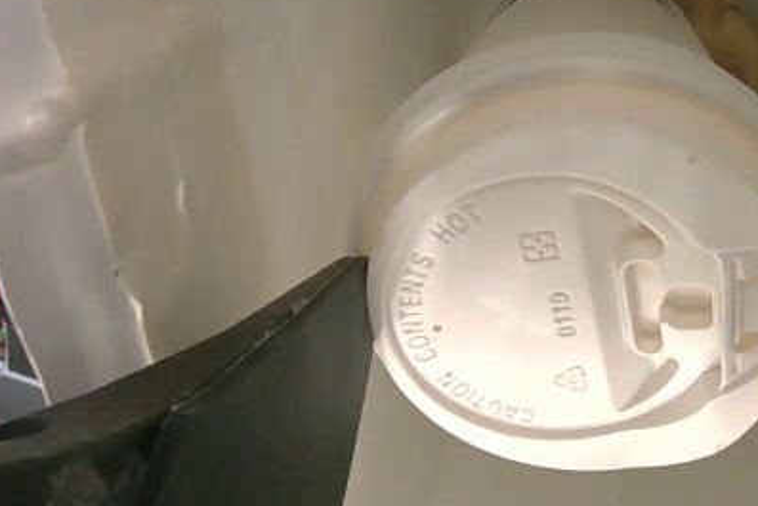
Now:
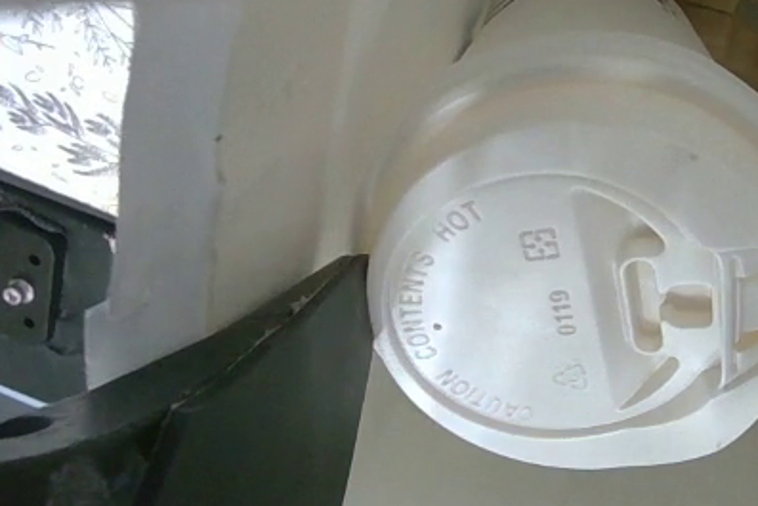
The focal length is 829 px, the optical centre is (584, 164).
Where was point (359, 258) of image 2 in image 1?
on the gripper
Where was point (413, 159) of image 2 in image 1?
moved
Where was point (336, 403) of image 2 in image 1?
on the gripper
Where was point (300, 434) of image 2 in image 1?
on the gripper
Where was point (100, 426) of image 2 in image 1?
on the gripper
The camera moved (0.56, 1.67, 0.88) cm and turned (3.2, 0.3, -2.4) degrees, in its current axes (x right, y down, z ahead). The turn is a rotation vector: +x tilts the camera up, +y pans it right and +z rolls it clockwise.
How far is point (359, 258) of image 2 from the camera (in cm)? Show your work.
Same point in image 1: it moves with the camera, so can't triangulate
Depth ≈ 13.7 cm
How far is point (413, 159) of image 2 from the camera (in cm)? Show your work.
Same point in image 1: it moved, so can't triangulate
Depth ≈ 13.6 cm
